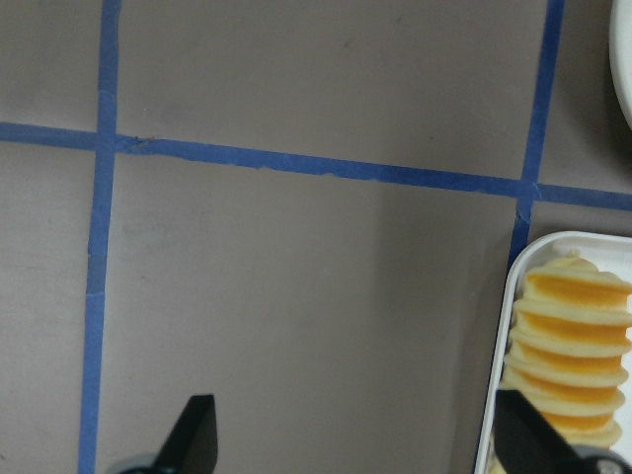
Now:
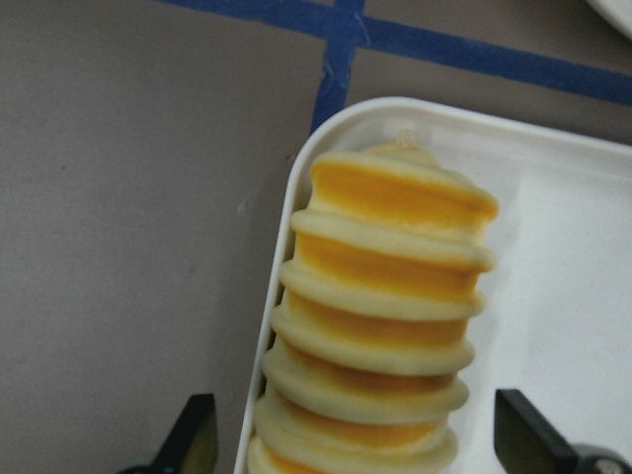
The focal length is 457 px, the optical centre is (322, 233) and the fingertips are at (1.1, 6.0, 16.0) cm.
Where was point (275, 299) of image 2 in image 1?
[504, 350]
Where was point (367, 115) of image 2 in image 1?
[552, 241]
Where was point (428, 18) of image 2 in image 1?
[574, 181]
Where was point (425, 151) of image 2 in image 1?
[588, 260]
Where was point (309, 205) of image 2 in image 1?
[527, 297]
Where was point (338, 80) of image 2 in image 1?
[525, 219]
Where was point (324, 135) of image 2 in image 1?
[529, 256]
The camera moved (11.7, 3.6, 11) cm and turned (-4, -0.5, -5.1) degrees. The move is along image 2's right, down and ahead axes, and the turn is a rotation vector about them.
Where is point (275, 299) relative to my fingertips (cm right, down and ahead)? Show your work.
Match in image 1: (504, 350)
Lens distortion: small
With the camera's turn undone = (504, 350) rotated by (4, 0.5, 5.1) degrees = (496, 332)
Parallax in x = 496 - 275 = 221 px
Pixels from centre = 496 - 322 = 174 px
Depth = (focal length * move right - pixels from centre * move ahead) / parallax = (457 * 11.7 - 174 * 11) / 221 = (5346.9 - 1914) / 221 = 3432.9 / 221 = 15.5 cm
Right of the camera = (x - centre x) * depth / focal length = (275 - 322) * 15.5 / 457 = -1.6 cm
Down from the camera = (y - centre y) * depth / focal length = (299 - 233) * 15.5 / 457 = 2.2 cm
Offset = (right, down, depth) - fingertips = (-1.6, 2.2, 15.5) - (1.1, 6.0, 16.0) = (-2.7, -3.8, -0.5) cm
Would closing now pinch that exact spot? no
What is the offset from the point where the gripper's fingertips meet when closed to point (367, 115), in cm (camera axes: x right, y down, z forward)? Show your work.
Match in image 1: (552, 241)
Lens distortion: small
With the camera's turn undone = (552, 241) rotated by (4, 0.5, 5.1) degrees = (557, 230)
Parallax in x = 557 - 367 = 190 px
Pixels from centre = 557 - 322 = 235 px
Depth = (focal length * move right - pixels from centre * move ahead) / parallax = (457 * 11.7 - 235 * 11) / 190 = (5346.9 - 2585) / 190 = 2761.9 / 190 = 14.5 cm
Right of the camera = (x - centre x) * depth / focal length = (367 - 322) * 14.5 / 457 = 1.4 cm
Down from the camera = (y - centre y) * depth / focal length = (115 - 233) * 14.5 / 457 = -3.7 cm
Offset = (right, down, depth) - fingertips = (1.4, -3.7, 14.5) - (1.1, 6.0, 16.0) = (0.3, -9.7, -1.5) cm
Would closing now pinch that exact spot? no
